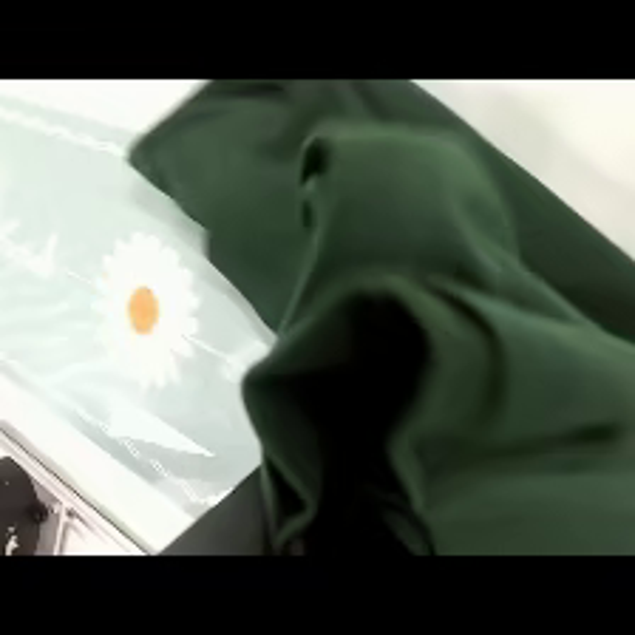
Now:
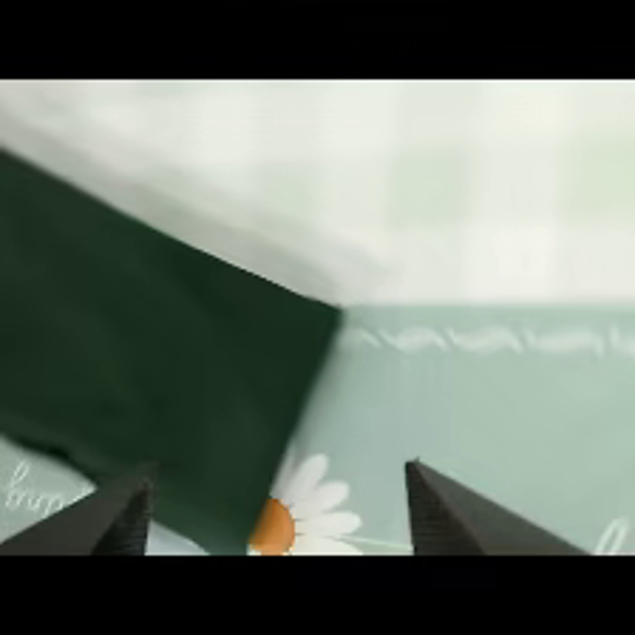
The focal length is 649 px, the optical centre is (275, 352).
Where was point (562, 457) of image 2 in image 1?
out of view
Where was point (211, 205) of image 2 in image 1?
[573, 162]
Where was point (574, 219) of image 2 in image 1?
out of view
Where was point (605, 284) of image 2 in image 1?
out of view
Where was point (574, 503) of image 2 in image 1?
out of view
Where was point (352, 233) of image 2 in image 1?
out of view
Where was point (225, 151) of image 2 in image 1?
out of view
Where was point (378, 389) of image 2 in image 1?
out of view
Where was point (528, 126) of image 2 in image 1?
out of view
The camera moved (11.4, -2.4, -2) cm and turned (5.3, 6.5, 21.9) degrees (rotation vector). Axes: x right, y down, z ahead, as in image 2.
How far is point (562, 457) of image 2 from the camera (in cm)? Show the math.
Match in image 1: out of view, so can't triangulate
Estimated depth ≈ 31.8 cm
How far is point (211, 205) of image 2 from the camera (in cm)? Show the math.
Match in image 1: (573, 162)
Lens distortion: small
Corrected for the turn = (573, 162) rotated by (-5.3, -6.5, -21.9) degrees = (409, 153)
Shift in x = 409 - 211 = 198 px
Pixels from centre = 409 - 275 = 134 px
Depth = (focal length · move right - pixels from centre · move ahead) / shift = (649 · 11.4 - 134 · (-2)) / 198 = (7398.6 - (-268)) / 198 = 7666.6 / 198 = 38.7 cm
